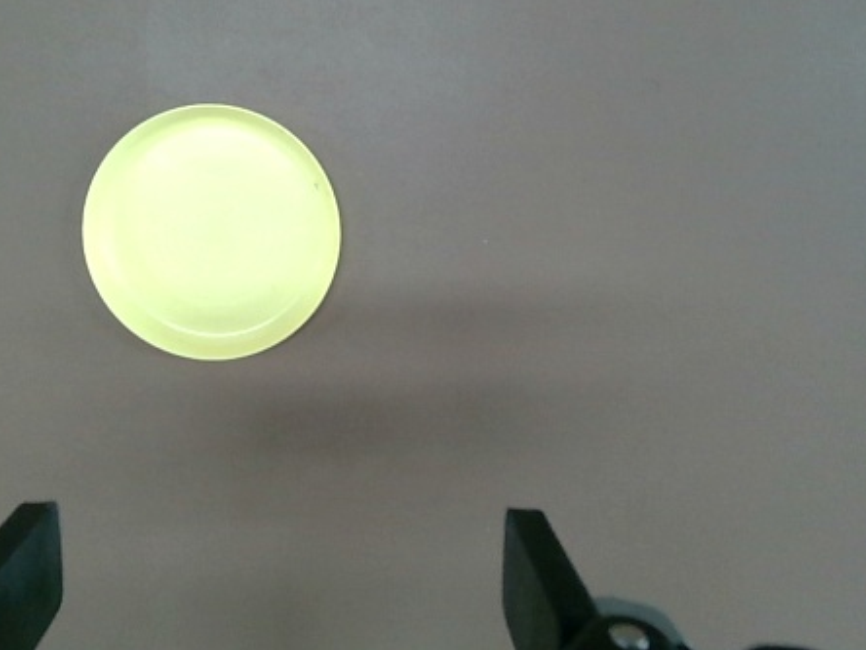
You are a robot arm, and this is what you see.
- What's the hand-relative offset to the yellow plate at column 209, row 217, in mm? Roughly is fine.
= left by 80, up by 37, forward by 400
